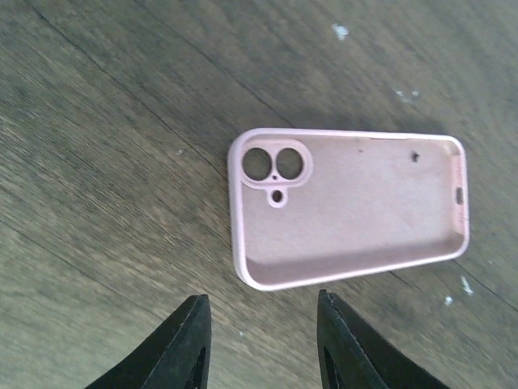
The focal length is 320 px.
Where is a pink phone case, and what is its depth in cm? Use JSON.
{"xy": [375, 203], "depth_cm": 18.1}
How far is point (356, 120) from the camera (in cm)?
18.4
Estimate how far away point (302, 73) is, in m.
0.17
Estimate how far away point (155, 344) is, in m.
0.06
